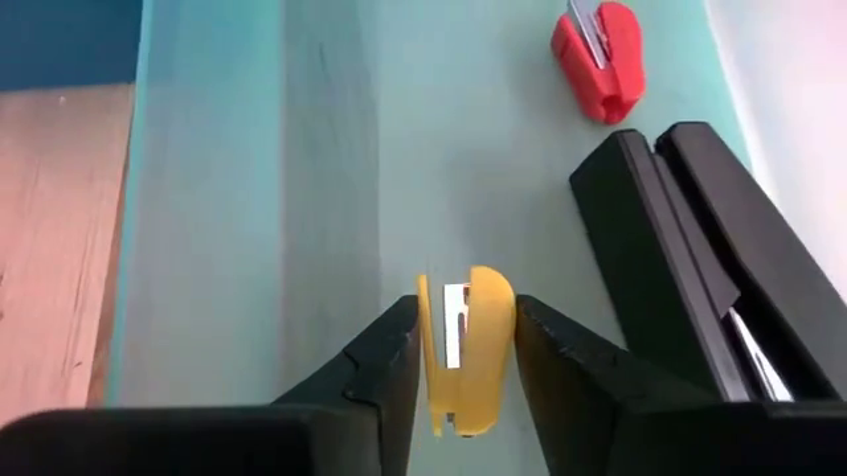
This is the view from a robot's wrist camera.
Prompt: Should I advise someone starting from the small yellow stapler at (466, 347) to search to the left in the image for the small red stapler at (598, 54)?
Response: no

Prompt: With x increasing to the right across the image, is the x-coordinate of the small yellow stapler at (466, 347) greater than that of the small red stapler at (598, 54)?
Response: no

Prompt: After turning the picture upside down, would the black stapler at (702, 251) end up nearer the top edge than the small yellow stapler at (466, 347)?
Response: no

